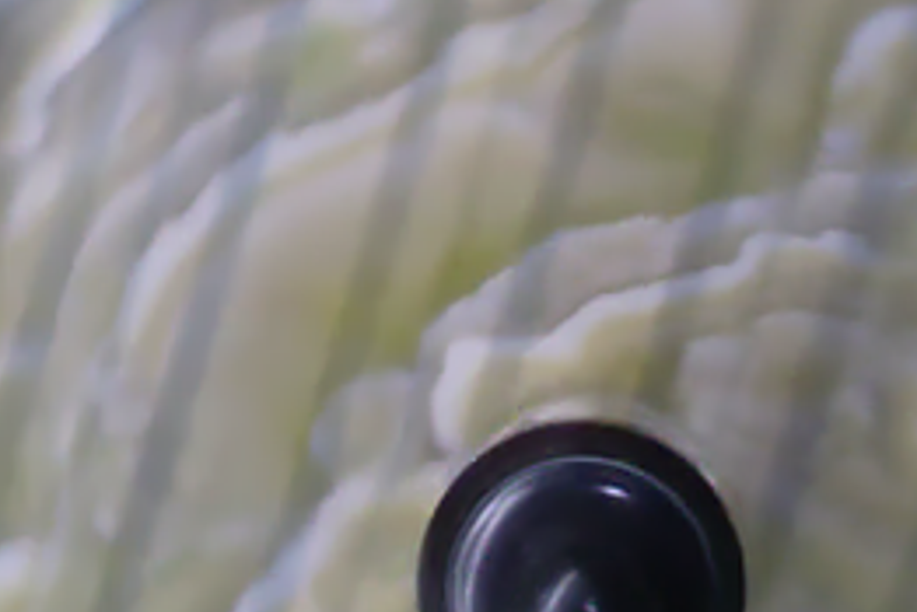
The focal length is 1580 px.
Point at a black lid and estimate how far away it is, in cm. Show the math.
Location: (579, 554)
Edge pixels: (421, 585), (743, 585)
Span in the image = 743 - 421 = 322 px
Real span ≈ 6.2 cm
Depth = focal length × real span / span in the image = 1580 × 6.2 / 322 = 30.4 cm
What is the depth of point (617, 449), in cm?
30.9
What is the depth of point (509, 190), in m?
0.412
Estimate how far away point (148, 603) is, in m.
0.419
